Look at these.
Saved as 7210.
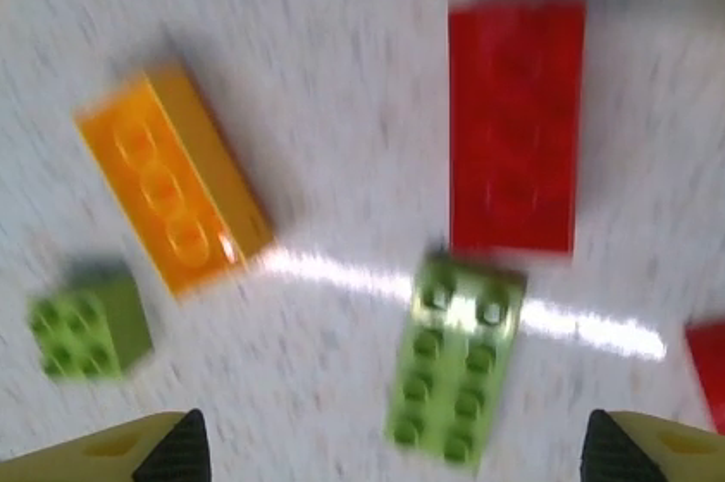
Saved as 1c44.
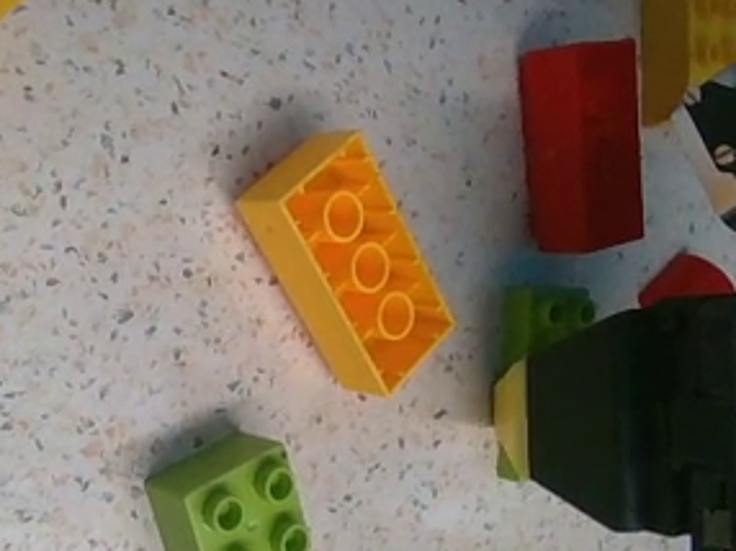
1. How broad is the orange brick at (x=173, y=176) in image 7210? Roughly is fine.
37 mm.
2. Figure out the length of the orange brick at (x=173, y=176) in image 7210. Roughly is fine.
64 mm.
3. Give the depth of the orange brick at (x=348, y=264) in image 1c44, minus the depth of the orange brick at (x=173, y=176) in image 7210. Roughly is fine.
58 mm.
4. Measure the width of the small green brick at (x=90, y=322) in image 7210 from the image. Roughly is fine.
36 mm.
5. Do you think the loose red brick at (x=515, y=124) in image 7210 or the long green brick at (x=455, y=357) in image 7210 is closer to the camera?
The loose red brick.
